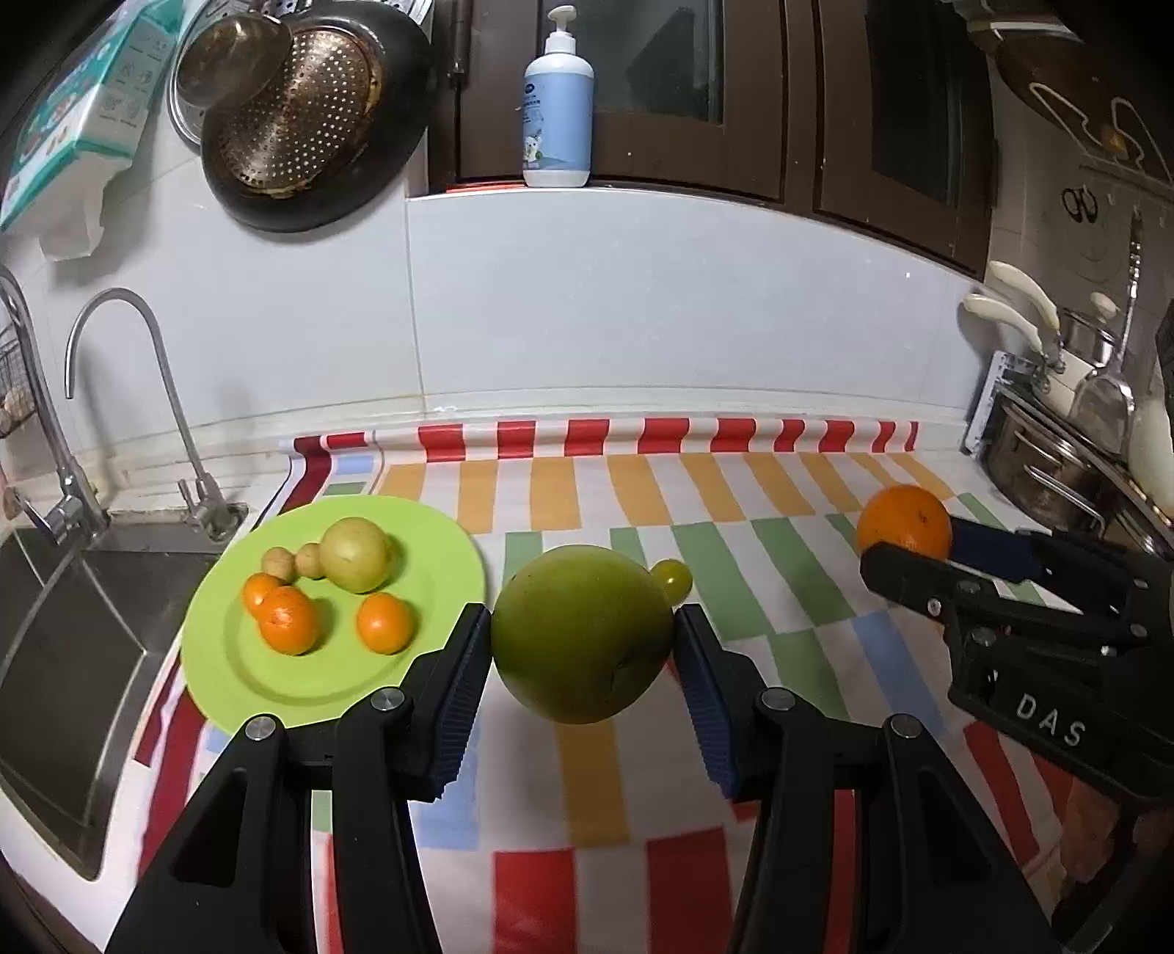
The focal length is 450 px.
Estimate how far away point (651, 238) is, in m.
0.34
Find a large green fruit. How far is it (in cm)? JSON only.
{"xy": [580, 632], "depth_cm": 9.7}
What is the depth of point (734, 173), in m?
0.36
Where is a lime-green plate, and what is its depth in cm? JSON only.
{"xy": [243, 668], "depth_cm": 20.5}
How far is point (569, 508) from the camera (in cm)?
36.4
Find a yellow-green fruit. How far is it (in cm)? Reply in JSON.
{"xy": [356, 555], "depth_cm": 25.2}
